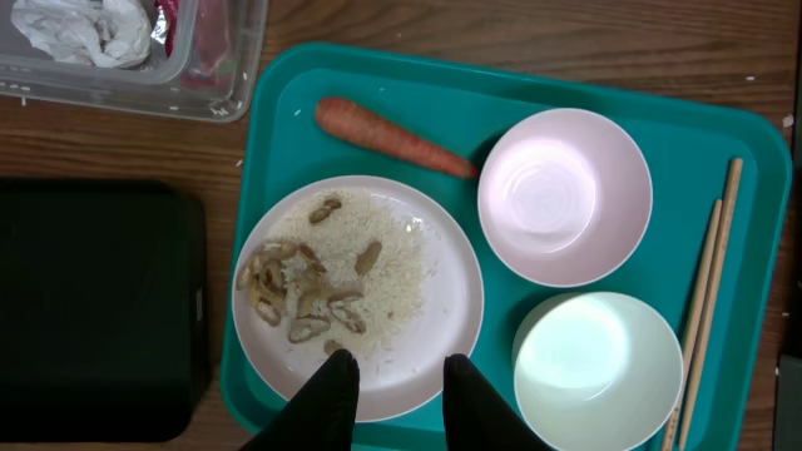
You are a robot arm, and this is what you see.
Robot self-check: advance 54 centimeters in gripper direction; still short of the white tissue @ (90,31)?
1. Yes
2. No
2.
How far off are the gripper fingertips from the carrot @ (346,119)?
1. 10.2 centimeters
2. 22.2 centimeters
2.
How much should the hand move in the plane perpendicular to the gripper's axis to point right at the white tissue @ (90,31)?
1. 20.3 centimeters left; 7.1 centimeters up
2. 20.3 centimeters left; 7.1 centimeters down
3. 20.3 centimeters right; 7.1 centimeters up
4. 20.3 centimeters right; 7.1 centimeters down
1.
Say how far the tool tip is from the round plate @ (402,368).
1. 24.1 centimeters
2. 16.9 centimeters
1.
